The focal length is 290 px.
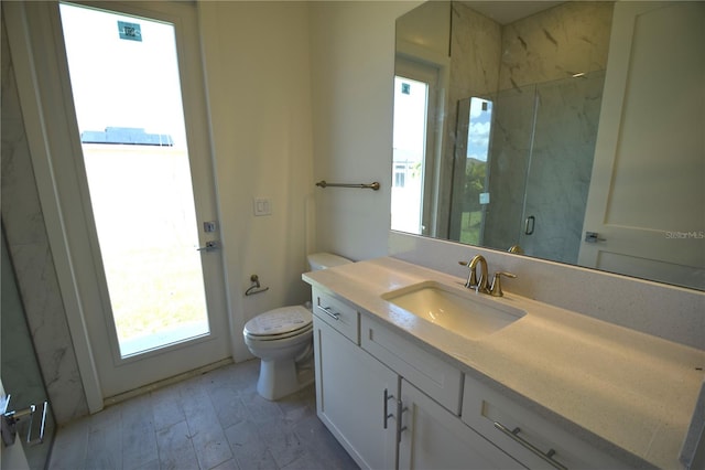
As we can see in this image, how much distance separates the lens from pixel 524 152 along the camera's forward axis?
1.13 meters

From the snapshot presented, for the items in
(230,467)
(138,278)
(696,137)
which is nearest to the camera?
(696,137)

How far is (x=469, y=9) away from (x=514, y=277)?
3.74 feet

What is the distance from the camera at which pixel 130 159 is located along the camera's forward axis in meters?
1.70

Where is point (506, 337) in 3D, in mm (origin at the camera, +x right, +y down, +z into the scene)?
(446, 296, 853)

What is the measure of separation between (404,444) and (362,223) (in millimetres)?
1184

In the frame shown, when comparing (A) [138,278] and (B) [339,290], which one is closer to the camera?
(B) [339,290]

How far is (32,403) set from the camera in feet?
4.70

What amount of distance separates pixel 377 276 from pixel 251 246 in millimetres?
1101

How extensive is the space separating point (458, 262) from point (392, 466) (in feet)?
2.75

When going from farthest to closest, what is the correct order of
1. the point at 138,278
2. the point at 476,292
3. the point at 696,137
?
the point at 138,278 → the point at 476,292 → the point at 696,137

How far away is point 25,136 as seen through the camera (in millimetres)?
1360

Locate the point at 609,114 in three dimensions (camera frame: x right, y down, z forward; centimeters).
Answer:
(79, -37, 90)

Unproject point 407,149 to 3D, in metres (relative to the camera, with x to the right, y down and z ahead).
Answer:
(0.29, -0.45, 1.56)

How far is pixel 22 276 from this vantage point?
1.44m

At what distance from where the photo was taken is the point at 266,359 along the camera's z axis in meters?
1.76

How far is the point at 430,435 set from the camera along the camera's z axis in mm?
920

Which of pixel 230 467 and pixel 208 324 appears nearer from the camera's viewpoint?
pixel 230 467

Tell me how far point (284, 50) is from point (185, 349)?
7.08ft

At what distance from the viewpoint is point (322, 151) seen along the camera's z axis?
2.15 m

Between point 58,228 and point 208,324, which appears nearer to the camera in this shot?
point 58,228

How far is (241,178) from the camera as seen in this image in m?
1.98

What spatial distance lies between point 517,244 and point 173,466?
6.11 feet
